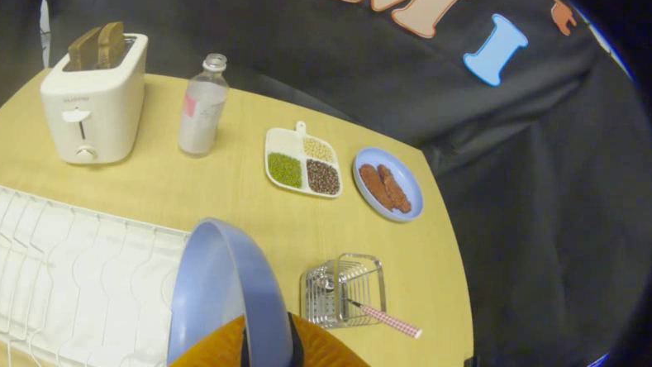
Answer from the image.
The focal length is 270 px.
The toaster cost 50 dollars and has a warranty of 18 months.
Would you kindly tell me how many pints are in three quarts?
Six pints
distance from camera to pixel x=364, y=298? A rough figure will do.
Around 424 millimetres.
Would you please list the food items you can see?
Bread slices, brown patty-like pieces, and green, pale and dark beans or grains
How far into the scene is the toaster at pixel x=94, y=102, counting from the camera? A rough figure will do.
Maybe 226 millimetres.
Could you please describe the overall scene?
A light wooden table is set up like a small kitchen, with a toaster, a bottle, dishes of food and a wire basket of utensils. A light blue dish is in the foreground by the orange gripper, next to a white wire rack. Dark fabric hangs behind the table, with some colorful cutouts on it.
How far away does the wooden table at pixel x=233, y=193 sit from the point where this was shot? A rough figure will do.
It's about 414 millimetres away.
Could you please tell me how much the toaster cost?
The toaster cost 50 dollars.
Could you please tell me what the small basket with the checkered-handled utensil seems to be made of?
Metal wire
